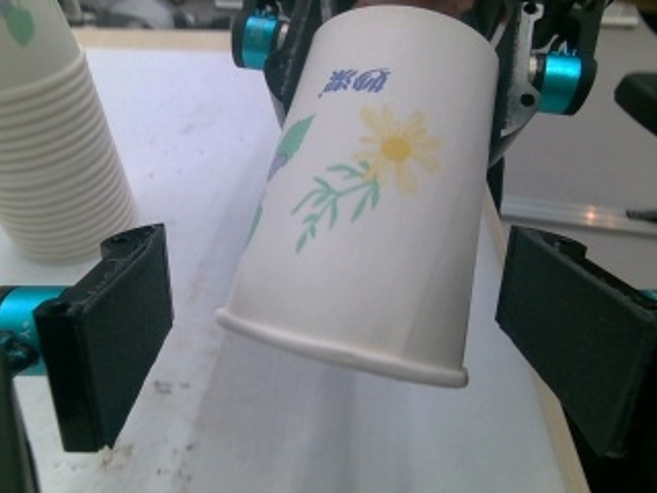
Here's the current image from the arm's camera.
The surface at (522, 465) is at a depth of 6.9 in.
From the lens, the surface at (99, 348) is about 2.8 in away.
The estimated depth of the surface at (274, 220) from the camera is 3.9 in.
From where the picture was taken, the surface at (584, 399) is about 3.2 in away.
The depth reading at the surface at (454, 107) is 4.1 in.
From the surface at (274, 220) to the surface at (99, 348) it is 1.7 in.
